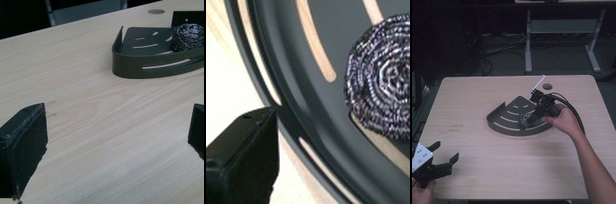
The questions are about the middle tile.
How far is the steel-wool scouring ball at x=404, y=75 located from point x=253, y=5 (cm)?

approx 11.1 cm

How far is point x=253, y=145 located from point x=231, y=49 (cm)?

approx 13.9 cm

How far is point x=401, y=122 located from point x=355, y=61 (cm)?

approx 3.6 cm

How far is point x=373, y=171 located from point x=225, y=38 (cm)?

approx 12.5 cm

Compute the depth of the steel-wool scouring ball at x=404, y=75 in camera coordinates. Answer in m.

It's 0.137 m away.

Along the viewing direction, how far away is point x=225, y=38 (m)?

That's 0.210 m.

